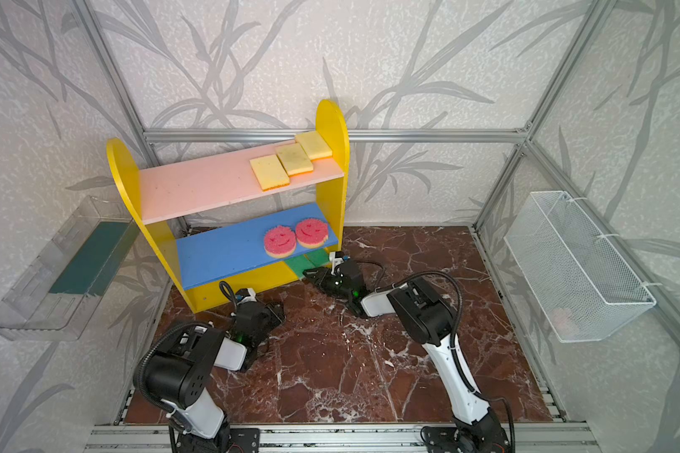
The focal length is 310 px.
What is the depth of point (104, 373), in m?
0.824
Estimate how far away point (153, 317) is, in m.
1.040
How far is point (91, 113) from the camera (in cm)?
77.9
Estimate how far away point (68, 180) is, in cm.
71.0
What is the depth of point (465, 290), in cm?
105.0
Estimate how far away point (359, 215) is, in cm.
124.5
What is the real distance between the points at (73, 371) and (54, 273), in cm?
24.1
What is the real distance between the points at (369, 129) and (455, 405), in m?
0.794
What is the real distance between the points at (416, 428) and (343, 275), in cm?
43.6
